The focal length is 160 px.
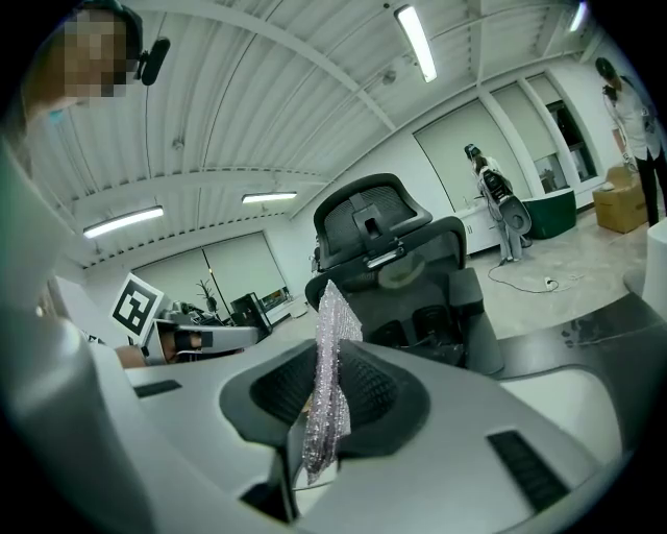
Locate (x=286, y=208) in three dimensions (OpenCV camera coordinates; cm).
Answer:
(-138.4, -168.9, 454.3)

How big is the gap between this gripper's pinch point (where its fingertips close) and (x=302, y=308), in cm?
384.7

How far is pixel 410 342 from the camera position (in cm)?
53.0

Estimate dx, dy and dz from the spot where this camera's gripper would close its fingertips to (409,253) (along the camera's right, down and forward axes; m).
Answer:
(0.209, -0.078, 0.280)

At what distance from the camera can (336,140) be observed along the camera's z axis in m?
2.435

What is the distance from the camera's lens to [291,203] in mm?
4428

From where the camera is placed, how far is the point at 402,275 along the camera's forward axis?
42.2 cm

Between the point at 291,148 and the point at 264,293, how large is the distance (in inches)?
134.73

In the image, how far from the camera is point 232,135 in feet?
4.668

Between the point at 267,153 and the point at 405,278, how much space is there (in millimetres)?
2727

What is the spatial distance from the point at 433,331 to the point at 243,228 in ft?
14.738

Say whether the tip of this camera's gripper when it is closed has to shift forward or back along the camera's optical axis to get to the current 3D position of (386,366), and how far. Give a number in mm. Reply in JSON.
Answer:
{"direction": "back", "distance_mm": 40}

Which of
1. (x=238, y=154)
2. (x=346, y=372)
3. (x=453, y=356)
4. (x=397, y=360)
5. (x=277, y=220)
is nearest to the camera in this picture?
(x=397, y=360)

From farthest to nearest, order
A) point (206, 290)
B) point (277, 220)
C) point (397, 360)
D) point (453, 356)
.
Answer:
point (277, 220) > point (206, 290) > point (453, 356) > point (397, 360)

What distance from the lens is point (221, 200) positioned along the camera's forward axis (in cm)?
259.8

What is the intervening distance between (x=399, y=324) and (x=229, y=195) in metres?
3.425

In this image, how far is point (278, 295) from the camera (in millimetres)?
4239

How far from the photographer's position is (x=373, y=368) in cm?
7.1

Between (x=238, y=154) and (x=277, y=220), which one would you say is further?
(x=277, y=220)

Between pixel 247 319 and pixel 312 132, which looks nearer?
pixel 312 132

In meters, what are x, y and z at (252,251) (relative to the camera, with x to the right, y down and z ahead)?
(-2.164, -0.320, 4.051)

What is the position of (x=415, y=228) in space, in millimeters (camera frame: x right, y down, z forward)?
(209, -86, 361)

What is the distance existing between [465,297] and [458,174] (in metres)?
3.387

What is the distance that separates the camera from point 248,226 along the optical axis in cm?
396.5

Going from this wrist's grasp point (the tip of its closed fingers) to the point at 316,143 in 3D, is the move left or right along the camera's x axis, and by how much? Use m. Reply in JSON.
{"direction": "left", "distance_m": 0.258}

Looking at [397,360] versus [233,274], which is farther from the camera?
[233,274]

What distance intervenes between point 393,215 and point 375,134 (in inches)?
132.63
